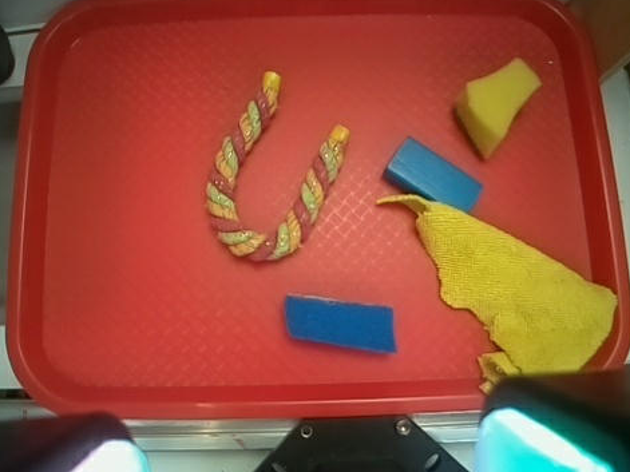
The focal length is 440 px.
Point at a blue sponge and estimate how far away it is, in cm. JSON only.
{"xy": [356, 325], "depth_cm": 27.2}
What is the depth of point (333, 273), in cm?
29.5
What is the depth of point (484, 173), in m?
0.303
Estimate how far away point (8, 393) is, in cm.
29.8
